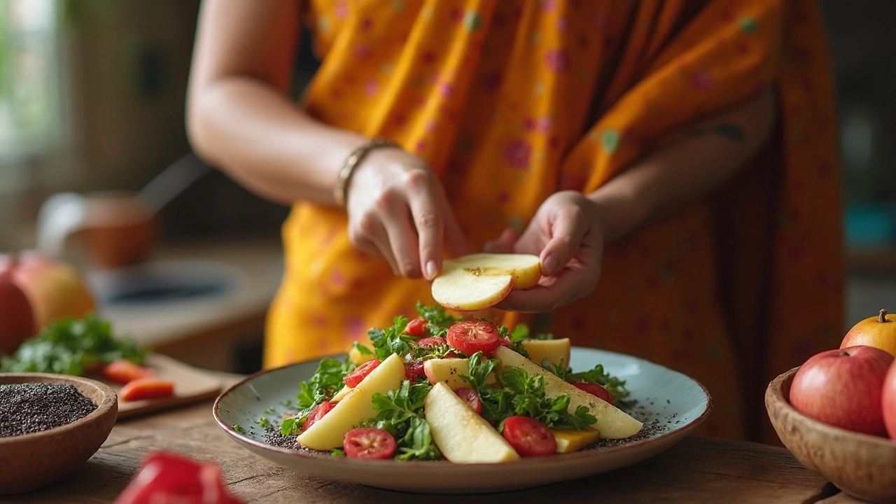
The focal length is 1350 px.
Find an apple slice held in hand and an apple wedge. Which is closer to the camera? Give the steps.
Apple slice held in hand: at (484, 279), depth ≈ 85.7 cm
Apple wedge: at (577, 398), depth ≈ 77.7 cm
Compare the depths: 77.7 < 85.7
Closer to the camera: apple wedge
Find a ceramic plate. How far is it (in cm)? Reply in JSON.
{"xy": [444, 476], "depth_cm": 69.4}
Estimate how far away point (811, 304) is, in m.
1.148
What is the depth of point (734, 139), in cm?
104.7
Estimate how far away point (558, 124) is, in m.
1.046
